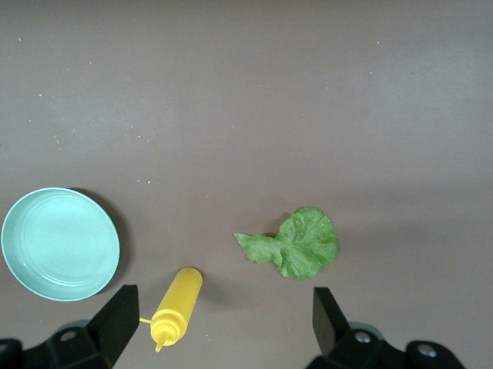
Q: Suppose a detector swapped the horizontal pixel positions of the yellow squeeze bottle at [170, 319] and the green lettuce leaf, with x growing rightward. Would the x-value it gives the yellow squeeze bottle at [170, 319] be too small or too large?
A: too large
Q: In the camera image, the yellow squeeze bottle at [170, 319] is absent from which side of the green lettuce leaf: left or right?
A: right
